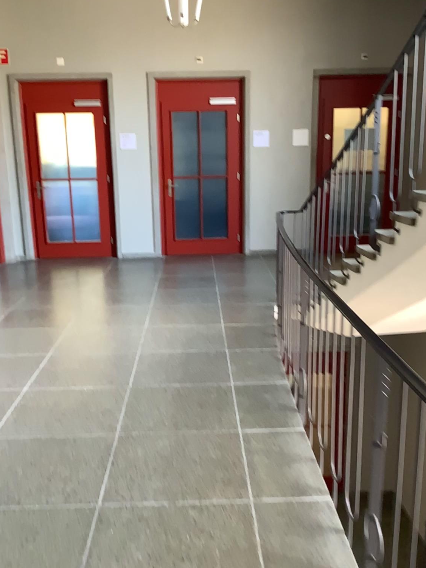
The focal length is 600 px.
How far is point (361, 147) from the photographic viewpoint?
447cm

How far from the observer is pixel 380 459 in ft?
6.46

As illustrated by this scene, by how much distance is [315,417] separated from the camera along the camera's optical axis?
10.5 ft

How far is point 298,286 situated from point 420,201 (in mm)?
899

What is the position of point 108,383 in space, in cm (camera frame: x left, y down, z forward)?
(71, 67, 408)

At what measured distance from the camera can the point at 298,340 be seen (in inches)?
138

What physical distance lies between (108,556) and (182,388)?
167 cm

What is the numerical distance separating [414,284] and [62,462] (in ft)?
8.47

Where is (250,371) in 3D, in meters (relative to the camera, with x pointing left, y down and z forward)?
(-0.27, 0.63, 4.31)

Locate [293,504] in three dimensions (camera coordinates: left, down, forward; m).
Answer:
(-0.36, 0.99, 2.70)

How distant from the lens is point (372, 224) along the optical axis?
443 centimetres

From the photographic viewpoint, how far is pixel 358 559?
7.67ft

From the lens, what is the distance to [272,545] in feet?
7.99

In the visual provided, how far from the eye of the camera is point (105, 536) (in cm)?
250

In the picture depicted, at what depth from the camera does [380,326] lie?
489 cm

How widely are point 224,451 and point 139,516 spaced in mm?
691

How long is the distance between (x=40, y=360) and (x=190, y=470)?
1945 mm
